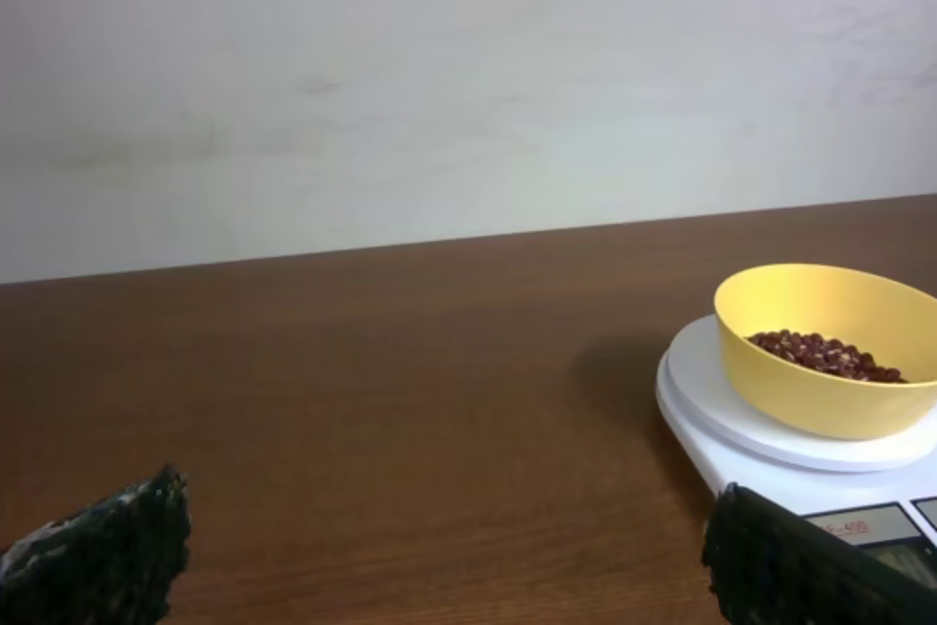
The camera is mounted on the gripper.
measured depth of the white scale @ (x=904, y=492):
271 mm.
forward gripper travel left to the pale yellow bowl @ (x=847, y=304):
236 mm.
L/R of the pale yellow bowl w.r.t. gripper:
Right.
